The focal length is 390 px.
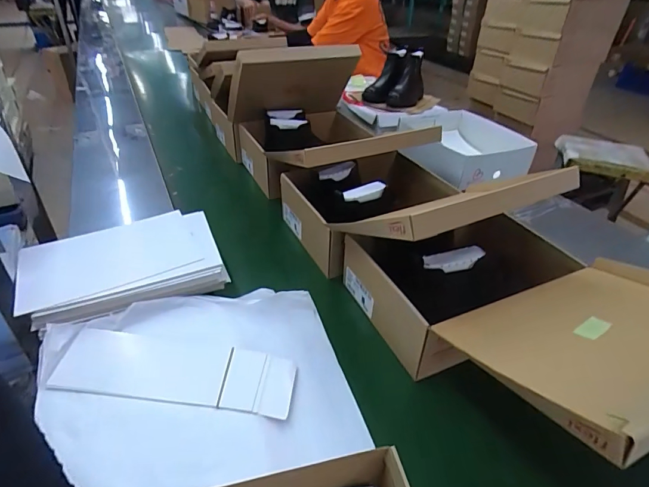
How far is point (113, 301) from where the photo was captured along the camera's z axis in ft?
2.18

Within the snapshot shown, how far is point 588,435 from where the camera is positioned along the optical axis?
1.188ft

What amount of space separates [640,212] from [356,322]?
1.85 metres

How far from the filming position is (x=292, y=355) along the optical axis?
64.8 cm

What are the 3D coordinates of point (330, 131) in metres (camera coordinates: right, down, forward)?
(0.018, -0.377, 1.301)

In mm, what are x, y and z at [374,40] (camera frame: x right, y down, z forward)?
(231, -949, 1801)

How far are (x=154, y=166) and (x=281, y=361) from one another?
1.00 meters

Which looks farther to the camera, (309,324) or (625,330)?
(309,324)

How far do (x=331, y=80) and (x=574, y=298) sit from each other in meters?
0.83

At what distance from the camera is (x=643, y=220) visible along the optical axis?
1.92m

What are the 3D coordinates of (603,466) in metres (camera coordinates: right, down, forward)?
(0.391, 0.311, 0.570)

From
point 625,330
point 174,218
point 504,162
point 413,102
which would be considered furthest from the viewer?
point 413,102

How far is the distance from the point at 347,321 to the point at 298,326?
0.15 meters

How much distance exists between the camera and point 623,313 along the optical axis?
1.770 ft

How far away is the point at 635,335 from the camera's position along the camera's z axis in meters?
0.50

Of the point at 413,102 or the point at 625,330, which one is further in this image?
the point at 413,102

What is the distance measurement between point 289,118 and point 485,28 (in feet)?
5.33

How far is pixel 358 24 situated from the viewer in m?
1.69

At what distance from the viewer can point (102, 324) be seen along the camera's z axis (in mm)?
657

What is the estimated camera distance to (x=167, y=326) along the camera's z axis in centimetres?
66.8

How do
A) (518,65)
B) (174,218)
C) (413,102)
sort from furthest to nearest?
(518,65), (413,102), (174,218)

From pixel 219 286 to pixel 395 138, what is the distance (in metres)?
0.48
